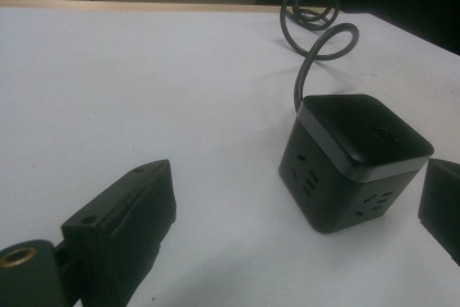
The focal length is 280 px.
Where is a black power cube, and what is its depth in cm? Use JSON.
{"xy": [354, 156], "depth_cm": 12.8}
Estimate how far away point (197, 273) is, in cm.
13.2
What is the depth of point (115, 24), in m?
0.307
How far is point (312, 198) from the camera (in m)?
0.158
